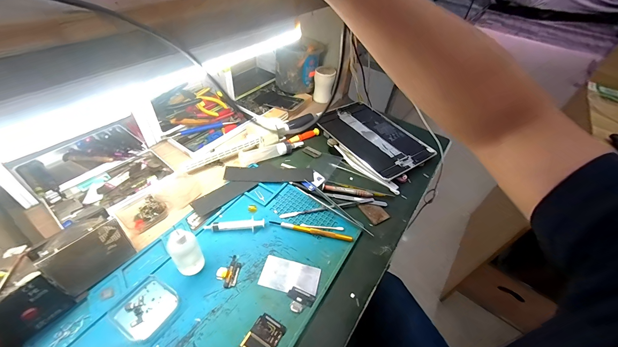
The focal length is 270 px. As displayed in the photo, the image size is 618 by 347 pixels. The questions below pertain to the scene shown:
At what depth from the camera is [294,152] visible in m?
0.566

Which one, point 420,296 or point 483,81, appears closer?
point 483,81

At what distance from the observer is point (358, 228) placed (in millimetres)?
432

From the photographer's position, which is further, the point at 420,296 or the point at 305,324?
the point at 420,296

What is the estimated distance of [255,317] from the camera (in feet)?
1.093

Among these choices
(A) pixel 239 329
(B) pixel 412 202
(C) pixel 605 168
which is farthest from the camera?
(B) pixel 412 202

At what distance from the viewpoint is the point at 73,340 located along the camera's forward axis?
11.75 inches

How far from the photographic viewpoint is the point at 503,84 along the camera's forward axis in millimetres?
238

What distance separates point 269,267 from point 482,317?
1120 mm

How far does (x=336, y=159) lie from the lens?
0.553m

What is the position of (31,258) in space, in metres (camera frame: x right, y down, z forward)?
(-0.296, 0.091, 0.282)

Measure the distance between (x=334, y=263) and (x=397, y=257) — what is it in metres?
0.947

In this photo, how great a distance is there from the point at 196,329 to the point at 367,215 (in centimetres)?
30.2

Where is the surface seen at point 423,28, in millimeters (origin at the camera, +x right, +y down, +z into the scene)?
(102, -129, 236)

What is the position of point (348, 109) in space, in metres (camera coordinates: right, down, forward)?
(0.101, -0.164, 0.677)

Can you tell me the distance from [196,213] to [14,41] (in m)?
0.288

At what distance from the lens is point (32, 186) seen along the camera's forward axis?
42.3cm

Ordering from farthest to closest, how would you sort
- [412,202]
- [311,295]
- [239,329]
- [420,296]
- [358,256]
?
[420,296], [412,202], [358,256], [311,295], [239,329]

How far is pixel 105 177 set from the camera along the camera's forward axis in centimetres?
46.8

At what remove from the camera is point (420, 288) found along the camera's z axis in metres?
1.176

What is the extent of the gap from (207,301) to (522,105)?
407 millimetres

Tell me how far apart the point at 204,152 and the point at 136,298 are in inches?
11.25

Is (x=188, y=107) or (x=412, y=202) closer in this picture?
(x=412, y=202)
